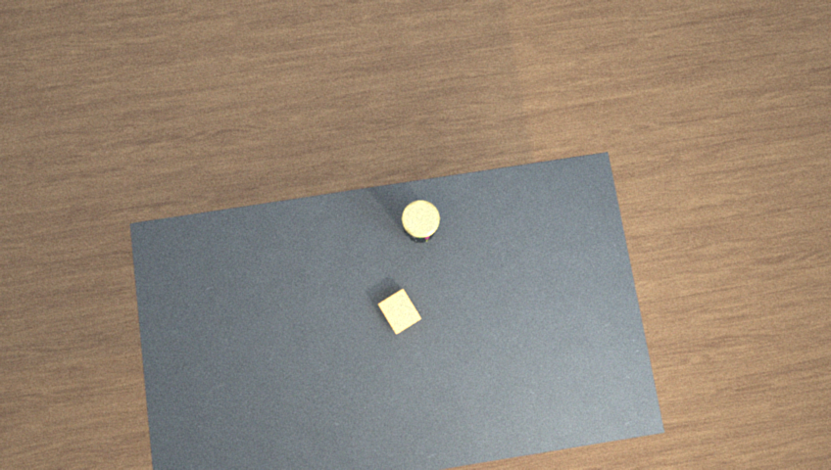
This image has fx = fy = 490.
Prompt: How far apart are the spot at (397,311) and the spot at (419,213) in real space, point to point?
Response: 20.5 cm

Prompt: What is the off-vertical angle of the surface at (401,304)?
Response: 90°

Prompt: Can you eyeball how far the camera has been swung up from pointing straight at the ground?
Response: 6°

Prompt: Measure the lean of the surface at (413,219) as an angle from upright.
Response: 90°

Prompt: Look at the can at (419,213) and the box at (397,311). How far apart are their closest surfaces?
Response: 9.6 cm

